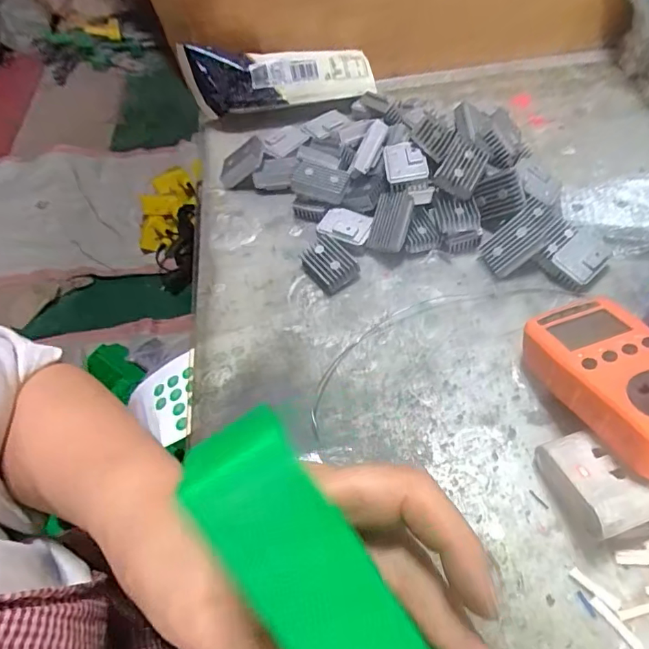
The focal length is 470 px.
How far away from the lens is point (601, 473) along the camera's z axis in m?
0.234

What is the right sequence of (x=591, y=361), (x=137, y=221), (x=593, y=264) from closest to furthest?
1. (x=591, y=361)
2. (x=593, y=264)
3. (x=137, y=221)

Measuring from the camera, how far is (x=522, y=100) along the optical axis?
0.505 metres

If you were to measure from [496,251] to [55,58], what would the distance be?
2630mm

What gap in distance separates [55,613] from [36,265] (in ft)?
5.963

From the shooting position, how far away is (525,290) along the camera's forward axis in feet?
1.179

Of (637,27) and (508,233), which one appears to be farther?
(637,27)

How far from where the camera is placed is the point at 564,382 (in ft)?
0.870

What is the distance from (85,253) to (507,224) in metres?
1.631

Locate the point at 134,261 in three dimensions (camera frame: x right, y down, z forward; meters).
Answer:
(-0.570, -0.181, 1.566)

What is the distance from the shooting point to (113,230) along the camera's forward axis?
1727 mm

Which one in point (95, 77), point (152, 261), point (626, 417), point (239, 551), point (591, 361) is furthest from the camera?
point (95, 77)

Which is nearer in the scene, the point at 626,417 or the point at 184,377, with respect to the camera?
the point at 626,417

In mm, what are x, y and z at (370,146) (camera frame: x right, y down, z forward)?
(44, -149, 417)

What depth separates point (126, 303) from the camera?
5.368 feet

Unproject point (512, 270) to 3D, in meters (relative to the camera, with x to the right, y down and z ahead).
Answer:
(0.154, -0.042, 0.365)

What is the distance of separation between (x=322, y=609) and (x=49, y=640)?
18.7 cm

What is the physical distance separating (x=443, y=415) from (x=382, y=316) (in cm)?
9.6

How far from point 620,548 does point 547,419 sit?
0.087 metres

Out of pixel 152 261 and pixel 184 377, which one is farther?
pixel 152 261

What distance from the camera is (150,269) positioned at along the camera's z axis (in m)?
1.541

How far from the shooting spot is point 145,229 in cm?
154.9

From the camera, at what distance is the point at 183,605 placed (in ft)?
0.473
